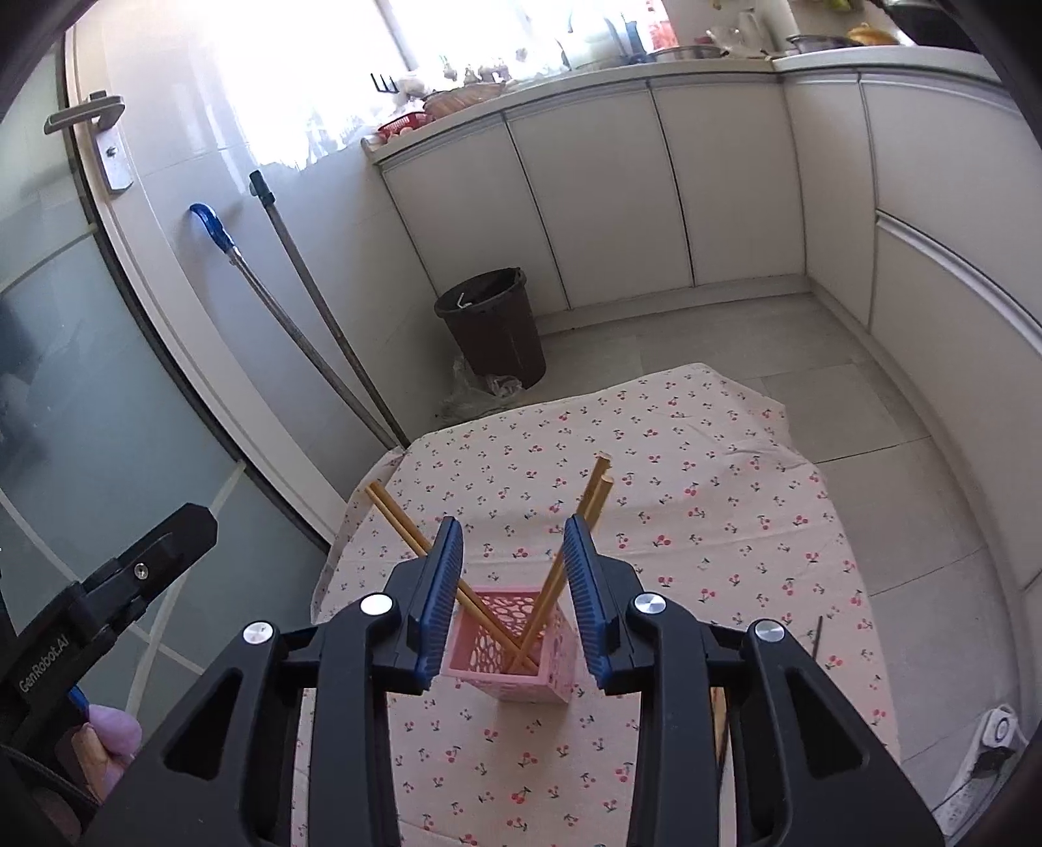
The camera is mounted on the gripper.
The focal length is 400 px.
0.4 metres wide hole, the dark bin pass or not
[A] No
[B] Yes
B
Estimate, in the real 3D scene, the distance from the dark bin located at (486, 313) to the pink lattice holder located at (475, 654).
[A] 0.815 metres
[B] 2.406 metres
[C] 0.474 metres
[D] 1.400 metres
A
